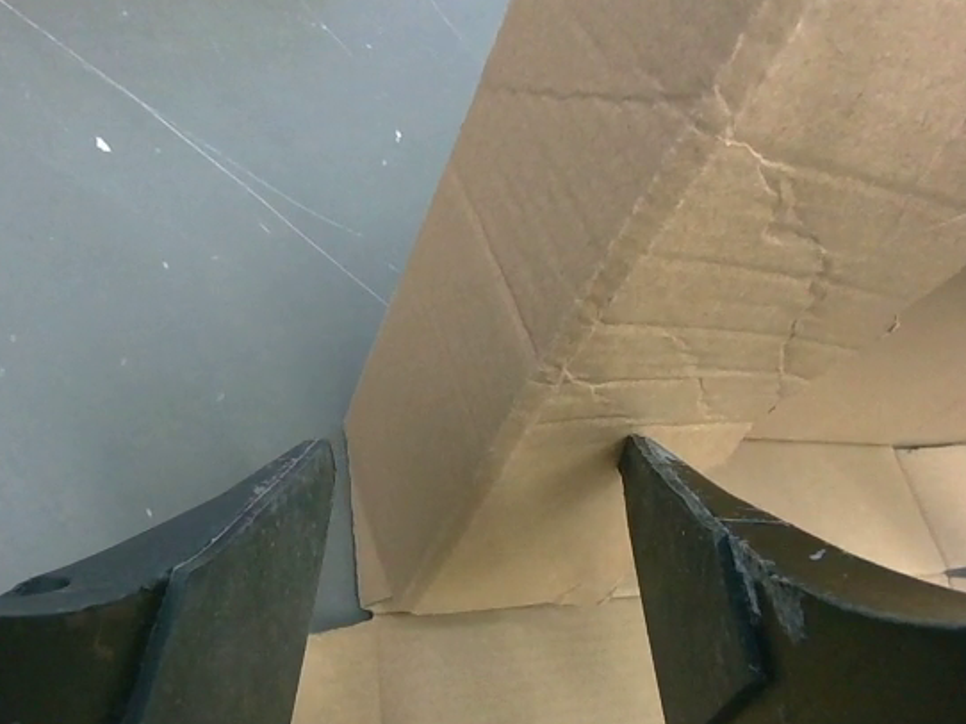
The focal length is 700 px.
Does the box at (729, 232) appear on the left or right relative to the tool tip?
right
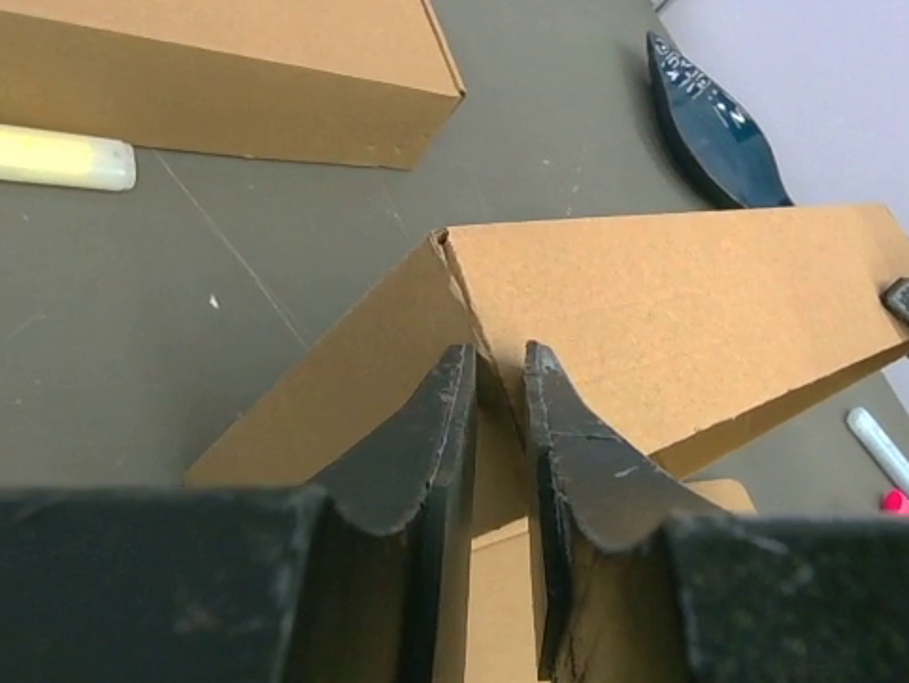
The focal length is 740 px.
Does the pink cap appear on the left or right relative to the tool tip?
right
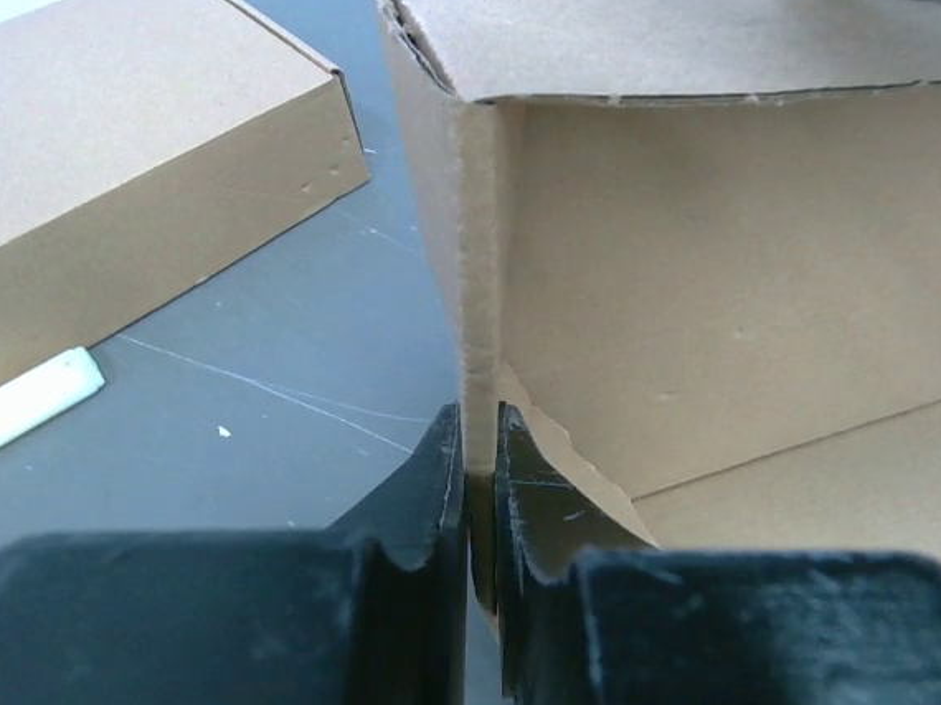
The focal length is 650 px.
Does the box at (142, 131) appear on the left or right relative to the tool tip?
left
